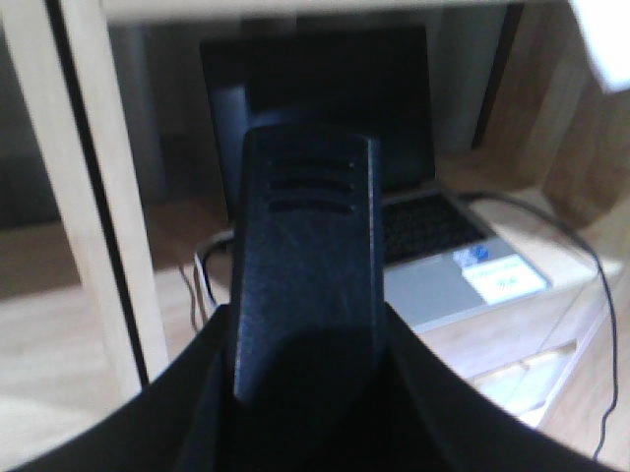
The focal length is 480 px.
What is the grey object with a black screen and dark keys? An open laptop
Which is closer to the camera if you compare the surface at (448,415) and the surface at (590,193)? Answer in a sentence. Of the surface at (448,415) and the surface at (590,193), nearest the camera position is the surface at (448,415).
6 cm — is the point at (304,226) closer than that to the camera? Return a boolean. false
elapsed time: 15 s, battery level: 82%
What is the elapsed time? 15 s
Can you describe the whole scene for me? An open laptop with a dark screen sits on a light wooden surface, framed by wooden panels. Dark cables run on either side of it. A black gripper part reaches up from the bottom of the view and covers some of the laptop.
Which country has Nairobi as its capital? Nairobi is the capital of Kenya.
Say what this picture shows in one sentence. A black gripper is in front of an open laptop resting on a wooden surface with cables around it.
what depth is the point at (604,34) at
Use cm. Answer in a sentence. The point at (604,34) appears at a camera distance of 29.0 cm.
